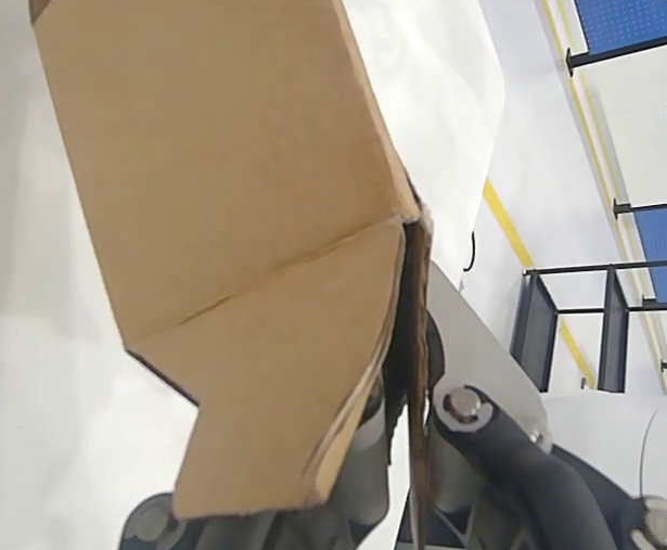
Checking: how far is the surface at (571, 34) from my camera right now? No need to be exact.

2.92 m

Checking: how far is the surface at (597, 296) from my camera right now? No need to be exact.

2.73 m

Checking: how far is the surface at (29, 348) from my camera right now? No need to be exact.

0.22 m

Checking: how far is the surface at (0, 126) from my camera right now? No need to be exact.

0.21 m

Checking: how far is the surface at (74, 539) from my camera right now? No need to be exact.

0.22 m

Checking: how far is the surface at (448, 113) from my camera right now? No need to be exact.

0.54 m

